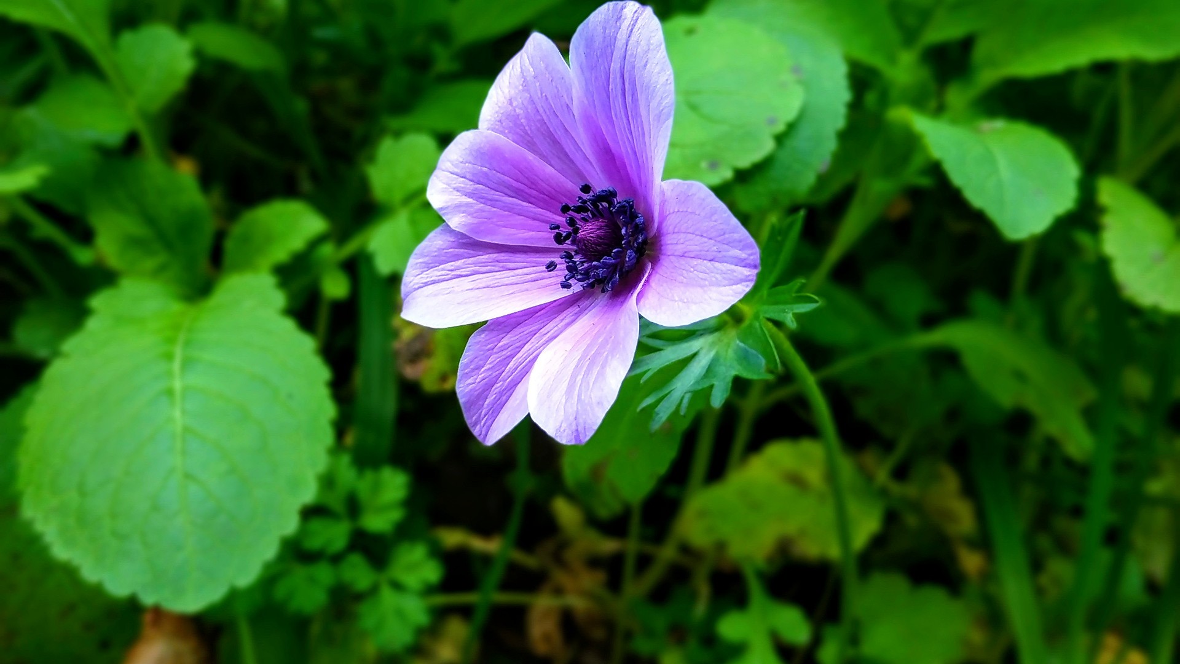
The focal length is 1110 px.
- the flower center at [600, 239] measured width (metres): 0.016
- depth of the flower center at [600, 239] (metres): 0.176
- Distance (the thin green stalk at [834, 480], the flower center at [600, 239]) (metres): 0.060
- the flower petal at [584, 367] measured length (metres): 0.025
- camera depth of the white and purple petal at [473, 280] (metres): 0.173
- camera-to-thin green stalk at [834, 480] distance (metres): 0.193
